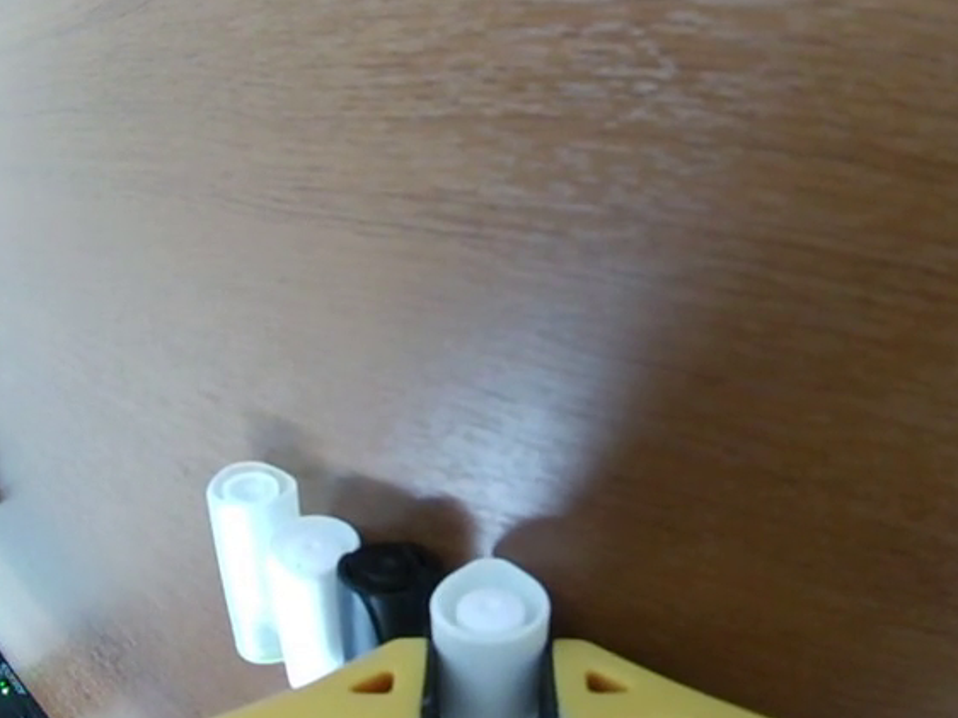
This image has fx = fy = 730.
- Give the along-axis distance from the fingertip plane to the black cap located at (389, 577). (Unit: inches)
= 0.3
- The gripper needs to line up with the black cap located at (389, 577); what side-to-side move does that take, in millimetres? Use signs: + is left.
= 19
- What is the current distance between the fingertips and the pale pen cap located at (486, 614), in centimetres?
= 1.6
